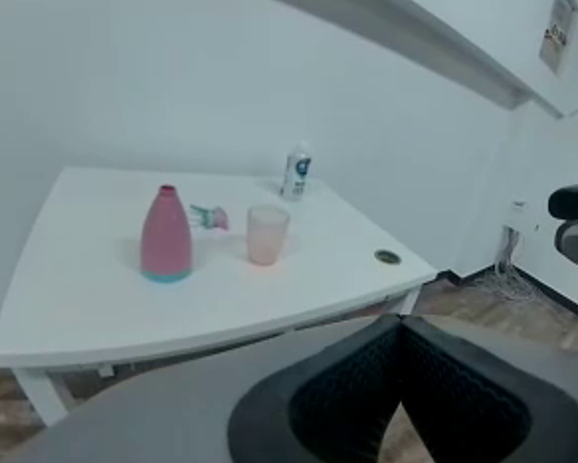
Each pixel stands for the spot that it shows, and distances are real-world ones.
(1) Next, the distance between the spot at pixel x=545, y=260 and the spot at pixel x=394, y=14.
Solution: approx. 230.7cm
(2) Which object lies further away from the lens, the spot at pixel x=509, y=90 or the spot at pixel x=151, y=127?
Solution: the spot at pixel x=509, y=90
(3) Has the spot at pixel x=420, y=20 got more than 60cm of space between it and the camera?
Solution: yep
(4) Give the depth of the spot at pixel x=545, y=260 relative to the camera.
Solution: approx. 190.5cm
